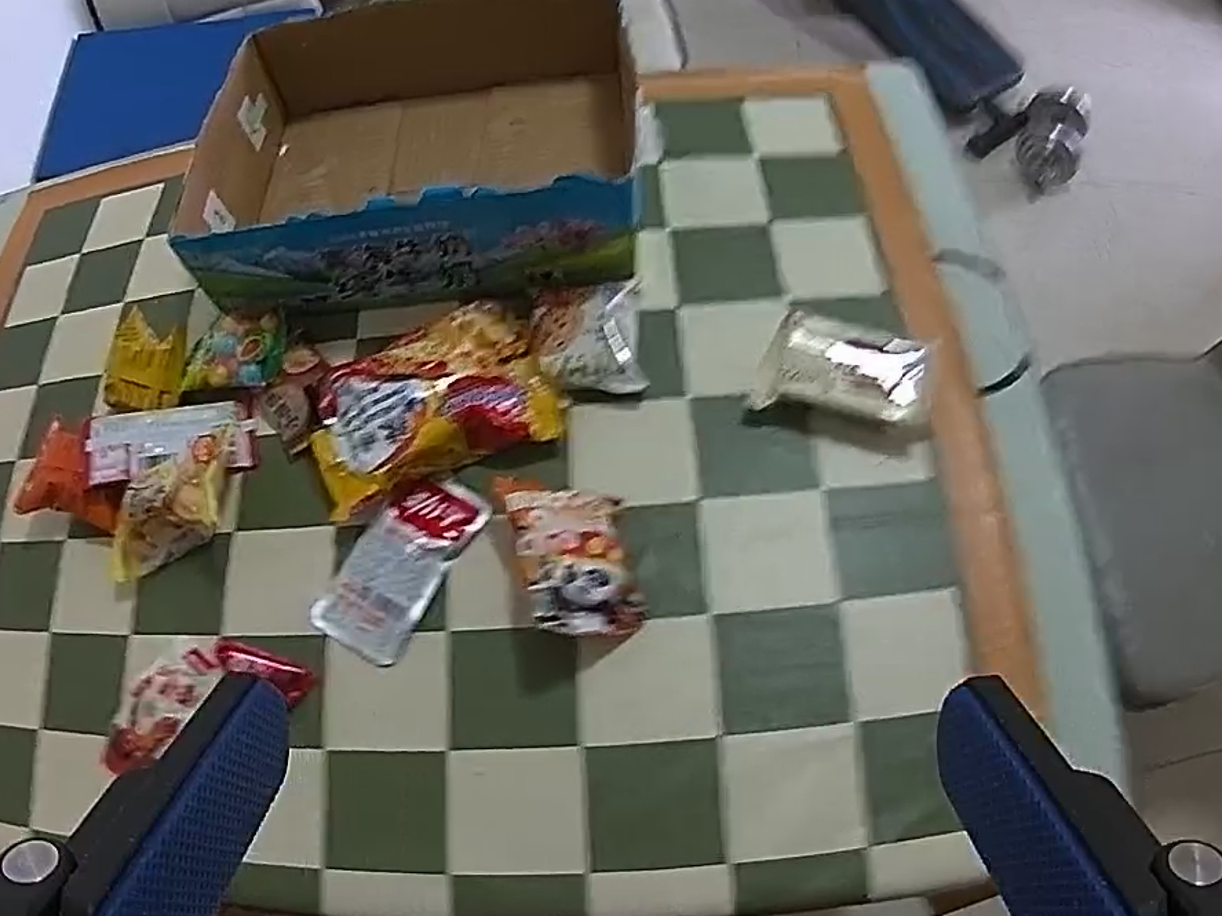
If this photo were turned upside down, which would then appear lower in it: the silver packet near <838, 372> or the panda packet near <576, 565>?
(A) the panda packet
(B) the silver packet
B
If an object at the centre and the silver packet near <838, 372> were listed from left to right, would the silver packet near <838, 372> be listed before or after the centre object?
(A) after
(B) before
A
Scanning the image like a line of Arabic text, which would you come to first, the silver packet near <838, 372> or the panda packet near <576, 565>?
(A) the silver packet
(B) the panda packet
A
